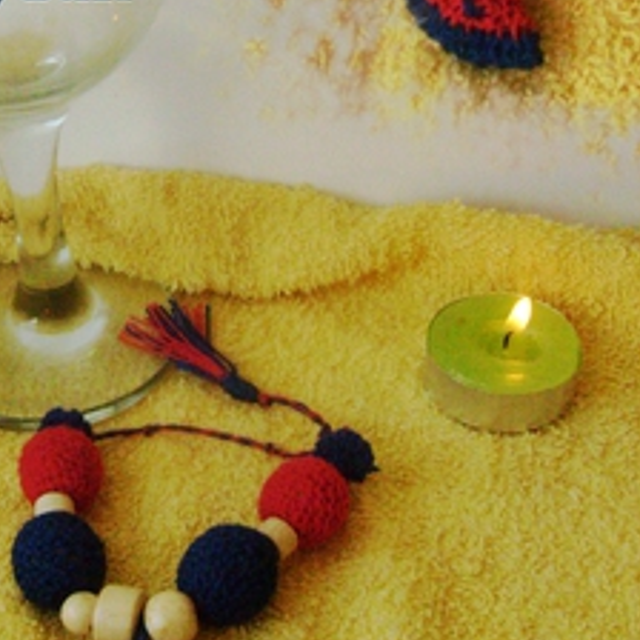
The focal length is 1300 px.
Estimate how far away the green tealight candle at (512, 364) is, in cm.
33.9
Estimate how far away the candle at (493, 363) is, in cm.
33.9
